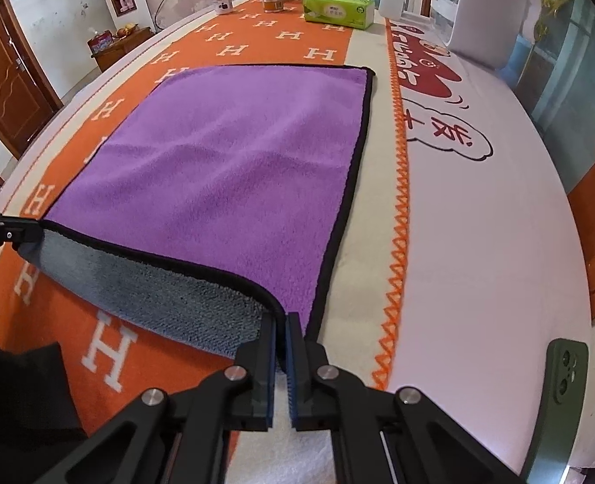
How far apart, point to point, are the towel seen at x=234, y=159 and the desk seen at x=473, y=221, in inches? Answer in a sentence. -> The towel seen at x=234, y=159 and the desk seen at x=473, y=221 sit about 8.1 inches from each other.
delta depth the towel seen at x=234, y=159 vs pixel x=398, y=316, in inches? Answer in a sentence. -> Along the viewing axis, the towel seen at x=234, y=159 lies beyond pixel x=398, y=316 by 2.2 inches.
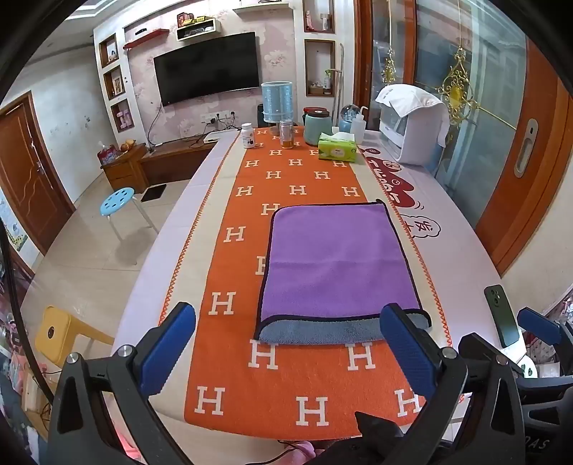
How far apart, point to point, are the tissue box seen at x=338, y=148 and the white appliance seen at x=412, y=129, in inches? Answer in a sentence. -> The tissue box seen at x=338, y=148 and the white appliance seen at x=412, y=129 sit about 11.1 inches from each other.
